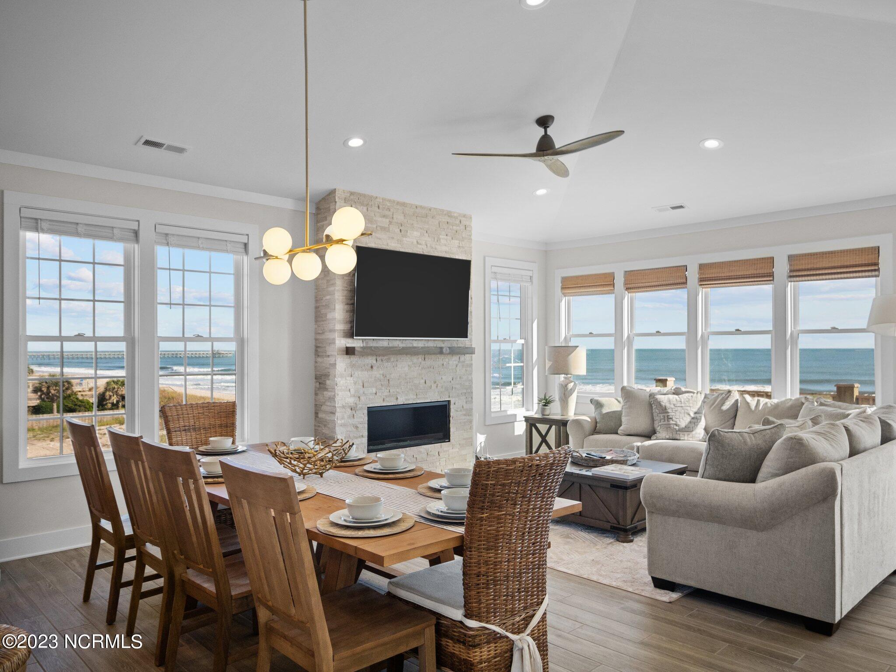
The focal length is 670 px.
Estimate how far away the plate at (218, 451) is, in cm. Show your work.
Opposite edges: (196, 451), (246, 448)
Real size ≈ 31.8 cm
Size in pixels = √((246 - 196)² + (451 - 448)²) = 50 px
Depth = focal length · real size / size in pixels = 670 · 31.8 / 50 = 426.1 cm
